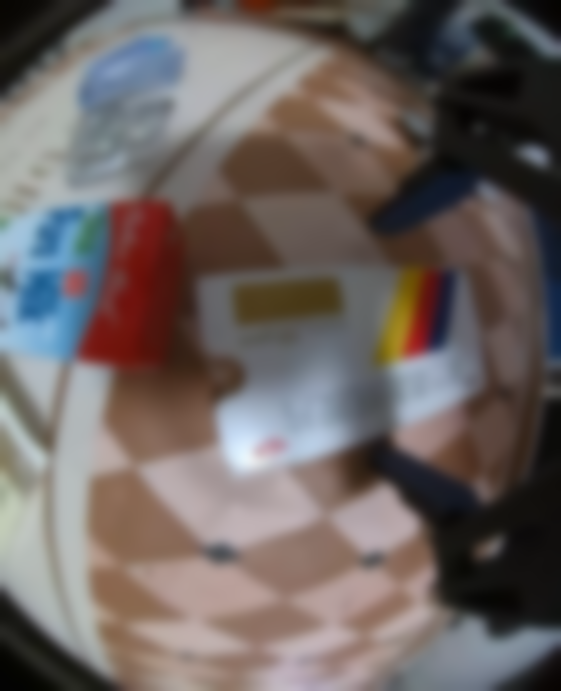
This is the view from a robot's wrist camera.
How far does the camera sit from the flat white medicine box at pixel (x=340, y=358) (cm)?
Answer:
8.6
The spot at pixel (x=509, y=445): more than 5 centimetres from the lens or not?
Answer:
yes
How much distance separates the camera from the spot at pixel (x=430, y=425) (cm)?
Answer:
9.6
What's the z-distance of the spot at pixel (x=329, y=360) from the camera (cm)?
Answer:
8.5
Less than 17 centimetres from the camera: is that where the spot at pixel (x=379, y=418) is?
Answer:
yes
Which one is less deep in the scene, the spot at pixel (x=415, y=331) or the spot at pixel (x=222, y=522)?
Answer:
spot at pixel (x=222, y=522)
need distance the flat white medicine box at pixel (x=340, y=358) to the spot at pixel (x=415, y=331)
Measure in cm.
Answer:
3.6
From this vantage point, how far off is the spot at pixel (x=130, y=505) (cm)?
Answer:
6.1
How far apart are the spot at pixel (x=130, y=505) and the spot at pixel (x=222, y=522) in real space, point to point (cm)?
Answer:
3.1
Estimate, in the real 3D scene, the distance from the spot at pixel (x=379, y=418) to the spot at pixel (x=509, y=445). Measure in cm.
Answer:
11.9
